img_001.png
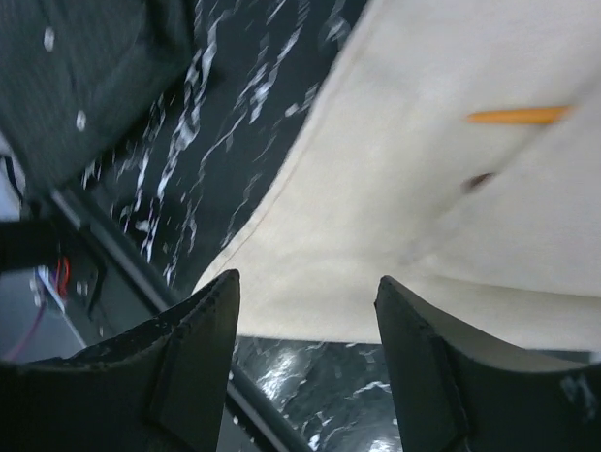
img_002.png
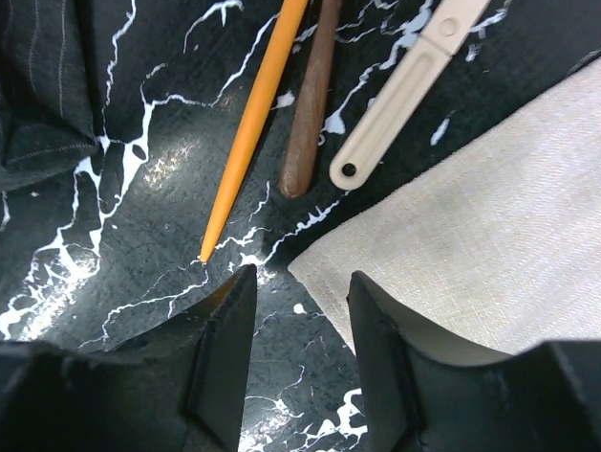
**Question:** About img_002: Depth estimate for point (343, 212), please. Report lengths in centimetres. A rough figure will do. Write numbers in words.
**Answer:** Fifteen centimetres.

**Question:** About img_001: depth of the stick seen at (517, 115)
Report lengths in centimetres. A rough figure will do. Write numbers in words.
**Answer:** Eighteen centimetres.

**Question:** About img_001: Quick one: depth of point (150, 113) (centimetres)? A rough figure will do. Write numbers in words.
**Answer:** Thirty-six centimetres.

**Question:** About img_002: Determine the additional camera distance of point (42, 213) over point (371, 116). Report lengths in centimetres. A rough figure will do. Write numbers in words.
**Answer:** Four centimetres.

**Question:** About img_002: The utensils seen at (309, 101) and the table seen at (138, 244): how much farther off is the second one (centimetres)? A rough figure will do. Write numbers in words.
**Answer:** Four centimetres.

